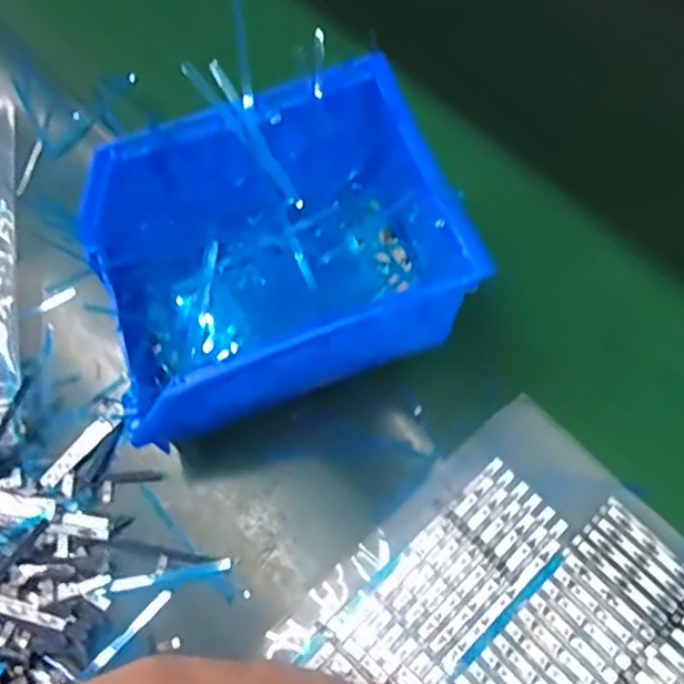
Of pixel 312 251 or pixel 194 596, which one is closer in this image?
pixel 194 596

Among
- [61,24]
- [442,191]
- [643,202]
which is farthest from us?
[61,24]

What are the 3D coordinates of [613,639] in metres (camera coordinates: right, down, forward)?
(0.096, 0.105, 0.238)

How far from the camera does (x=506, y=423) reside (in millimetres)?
277

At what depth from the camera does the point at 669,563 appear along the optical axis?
0.250 metres

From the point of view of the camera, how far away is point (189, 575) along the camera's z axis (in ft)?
0.871

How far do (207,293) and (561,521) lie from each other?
0.169 m

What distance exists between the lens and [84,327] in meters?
0.320

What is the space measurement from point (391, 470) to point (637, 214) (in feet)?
1.327

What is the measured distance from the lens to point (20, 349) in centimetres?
30.0

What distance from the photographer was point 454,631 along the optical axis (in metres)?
0.245

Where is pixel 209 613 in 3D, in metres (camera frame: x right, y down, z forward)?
(-0.051, 0.104, 0.259)

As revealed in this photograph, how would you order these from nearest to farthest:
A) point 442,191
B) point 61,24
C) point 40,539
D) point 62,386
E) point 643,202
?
point 442,191
point 40,539
point 62,386
point 643,202
point 61,24

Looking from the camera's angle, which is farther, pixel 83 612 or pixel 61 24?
pixel 61 24

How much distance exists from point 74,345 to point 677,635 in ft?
0.901

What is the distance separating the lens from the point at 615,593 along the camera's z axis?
0.243 meters

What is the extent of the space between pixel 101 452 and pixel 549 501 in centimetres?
18.3

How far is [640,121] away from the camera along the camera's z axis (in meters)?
0.539

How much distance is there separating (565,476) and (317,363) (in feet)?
0.354

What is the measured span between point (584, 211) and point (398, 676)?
45.3 cm

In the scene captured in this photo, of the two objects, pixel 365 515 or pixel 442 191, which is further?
pixel 365 515

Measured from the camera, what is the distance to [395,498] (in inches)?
10.51

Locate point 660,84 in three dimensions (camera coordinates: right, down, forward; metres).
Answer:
(0.247, -0.200, 0.524)
